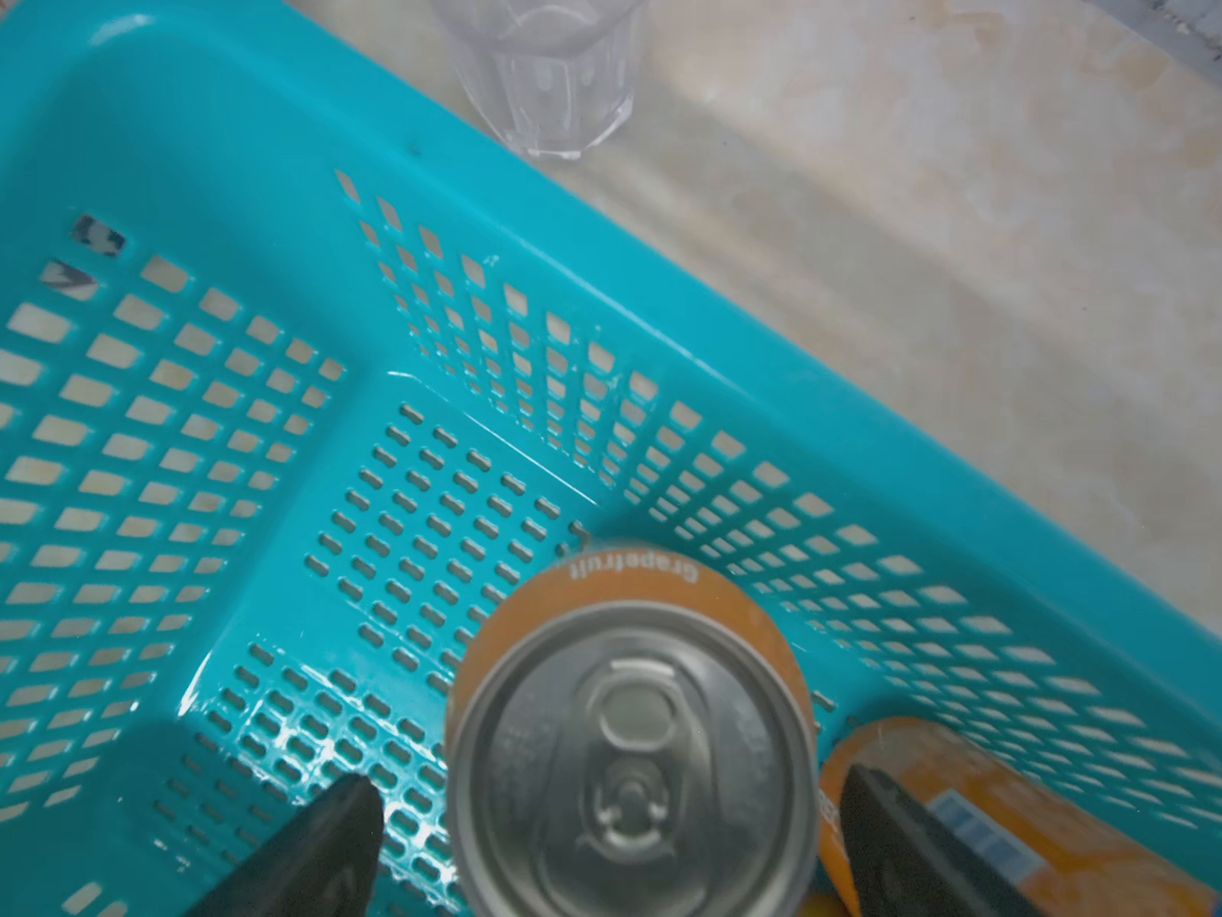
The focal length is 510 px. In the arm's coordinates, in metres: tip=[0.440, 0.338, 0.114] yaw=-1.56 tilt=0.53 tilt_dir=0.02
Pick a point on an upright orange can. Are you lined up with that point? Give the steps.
Upright orange can: pixel (632, 738)
Going straight down, the gripper lands at: (616, 778)
Offset right in the picture ≈ 0.002 m
Offset up in the picture ≈ 0.014 m
Picture right, in the arm's axes = (cos(yaw), sin(yaw)) = (cos(-1.56), sin(-1.56)) = (0.011, -1.000)
Picture up, in the arm's axes = (-sin(yaw), cos(yaw)) = (1.000, 0.011)
Move = offset right × picture right + offset up × picture up = 0.002 × (0.011, -1.000) + 0.014 × (1.000, 0.011) = (0.014, -0.002) m
Target = tip + move = (0.440, 0.338) + (0.014, -0.002) = (0.454, 0.336) m
Distance to move = √(0.014² + (-0.002)²) = 0.014 m
Lined up (within 0.02 m)? 0.014 < 0.02, so yes
